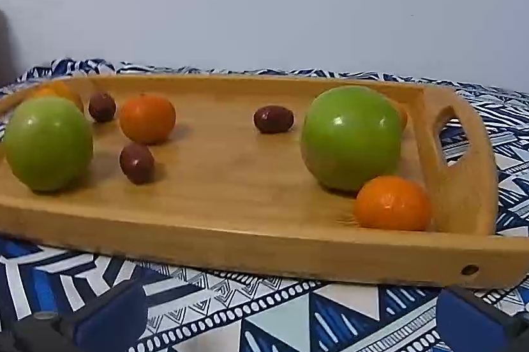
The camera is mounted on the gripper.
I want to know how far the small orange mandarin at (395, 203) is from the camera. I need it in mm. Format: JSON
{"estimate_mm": 207}
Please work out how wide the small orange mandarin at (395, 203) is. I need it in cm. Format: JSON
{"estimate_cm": 3.5}
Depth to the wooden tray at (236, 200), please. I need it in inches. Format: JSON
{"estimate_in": 10.3}
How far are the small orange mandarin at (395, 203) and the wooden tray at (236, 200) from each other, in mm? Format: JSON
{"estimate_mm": 95}
